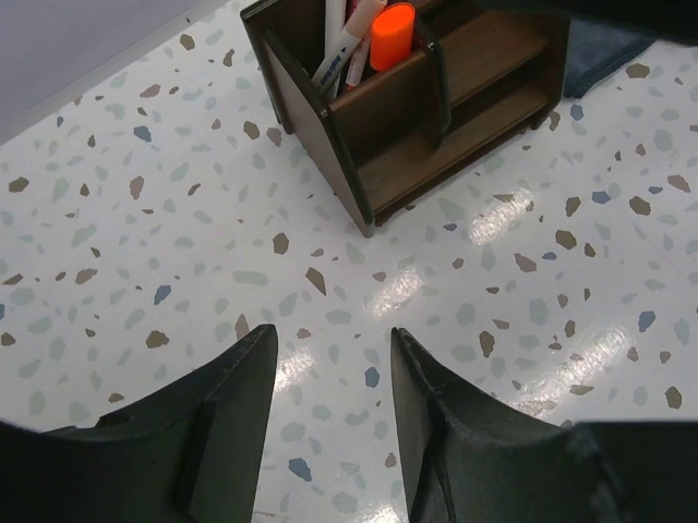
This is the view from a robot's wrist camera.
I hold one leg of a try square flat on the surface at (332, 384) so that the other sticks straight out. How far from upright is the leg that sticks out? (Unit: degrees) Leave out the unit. 0
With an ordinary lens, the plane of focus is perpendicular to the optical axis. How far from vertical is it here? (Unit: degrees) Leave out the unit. 77
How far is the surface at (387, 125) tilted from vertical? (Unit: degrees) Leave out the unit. 1
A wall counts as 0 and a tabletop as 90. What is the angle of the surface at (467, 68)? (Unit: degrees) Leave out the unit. 87
